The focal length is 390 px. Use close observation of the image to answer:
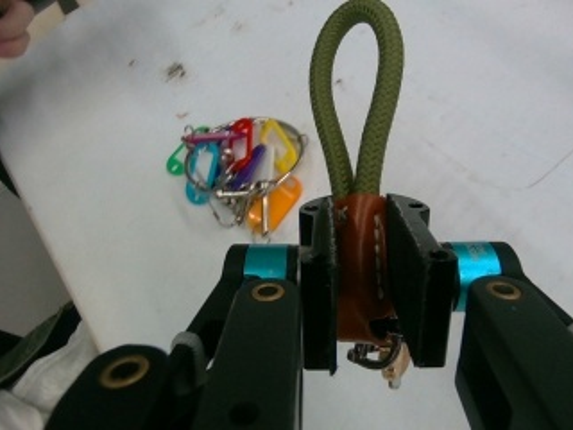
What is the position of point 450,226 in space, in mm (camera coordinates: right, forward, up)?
(106, 244, -8)

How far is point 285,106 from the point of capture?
0.319 meters

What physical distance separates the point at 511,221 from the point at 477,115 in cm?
8.5

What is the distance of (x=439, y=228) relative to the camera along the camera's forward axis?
245 mm

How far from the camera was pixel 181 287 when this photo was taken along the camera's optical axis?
276 millimetres

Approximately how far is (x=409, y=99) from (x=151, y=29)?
27.5cm

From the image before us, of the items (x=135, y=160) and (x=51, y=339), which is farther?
(x=51, y=339)

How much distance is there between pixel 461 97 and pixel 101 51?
1.155ft

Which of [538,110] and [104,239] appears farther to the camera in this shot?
[104,239]

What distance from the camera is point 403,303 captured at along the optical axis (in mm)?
88

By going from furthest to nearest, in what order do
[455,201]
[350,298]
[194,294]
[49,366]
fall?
[49,366]
[194,294]
[455,201]
[350,298]

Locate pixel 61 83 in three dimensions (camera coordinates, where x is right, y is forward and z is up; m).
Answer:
(-0.221, 0.403, 0.130)

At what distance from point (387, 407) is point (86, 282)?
228 millimetres

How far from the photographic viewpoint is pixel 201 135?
29.3cm

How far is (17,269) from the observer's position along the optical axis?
1.196 m

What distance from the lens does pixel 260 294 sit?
0.072 meters

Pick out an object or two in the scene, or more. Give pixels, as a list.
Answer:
- olive rope-loop keychain [359, 117]

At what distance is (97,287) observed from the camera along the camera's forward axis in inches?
11.58
